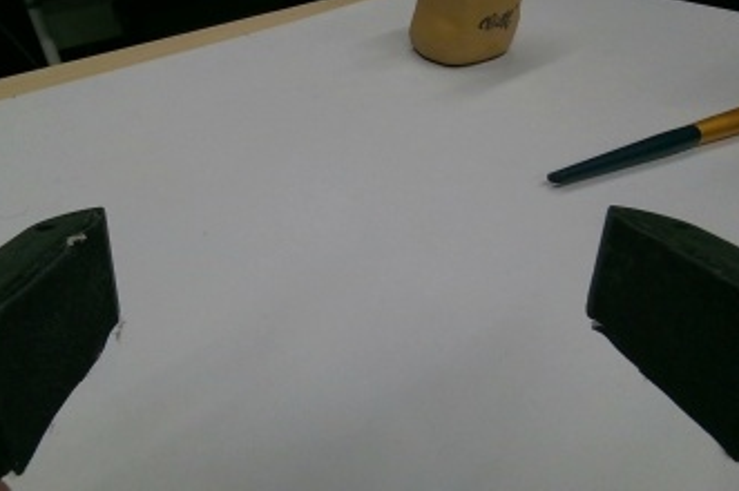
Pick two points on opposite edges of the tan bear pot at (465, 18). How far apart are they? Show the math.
Actual size ≈ 7.6 cm
Edge pixels: (416, 10), (519, 10)
Size in the image = 519 - 416 = 103 px
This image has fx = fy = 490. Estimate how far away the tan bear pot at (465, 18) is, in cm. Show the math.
Distance from the camera = focal length · actual size / size in the image = 490 · 7.6 / 103 = 36.2 cm
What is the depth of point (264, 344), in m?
0.185
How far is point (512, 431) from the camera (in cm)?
15.7
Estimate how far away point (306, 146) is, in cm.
29.5
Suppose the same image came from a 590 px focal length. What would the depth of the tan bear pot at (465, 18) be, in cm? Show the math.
Distance from the camera = focal length · actual size / size in the image = 590 · 7.6 / 103 = 43.5 cm
